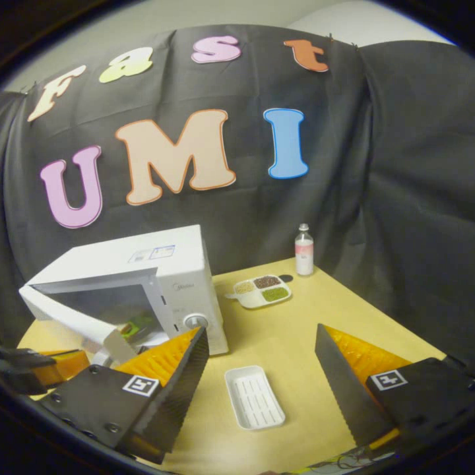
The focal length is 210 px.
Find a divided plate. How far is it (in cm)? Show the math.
Position in the image: (260, 291)
Endpoints: (230, 298), (286, 285)
Size in pixels = √((286 − 230)² + (298 − 285)²) = 57 px
Real size ≈ 17.0 cm
Distance from the camera = focal length × real size ÷ size in pixels = 210 × 17.0 ÷ 57 = 62.6 cm
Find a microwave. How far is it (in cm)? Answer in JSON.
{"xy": [165, 264], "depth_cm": 31.9}
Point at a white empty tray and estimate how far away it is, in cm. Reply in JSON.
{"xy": [254, 396], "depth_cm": 26.7}
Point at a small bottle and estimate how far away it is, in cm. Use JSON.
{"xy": [304, 250], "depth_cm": 64.3}
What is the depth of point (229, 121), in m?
0.560
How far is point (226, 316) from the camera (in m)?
0.520
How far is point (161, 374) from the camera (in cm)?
7.5
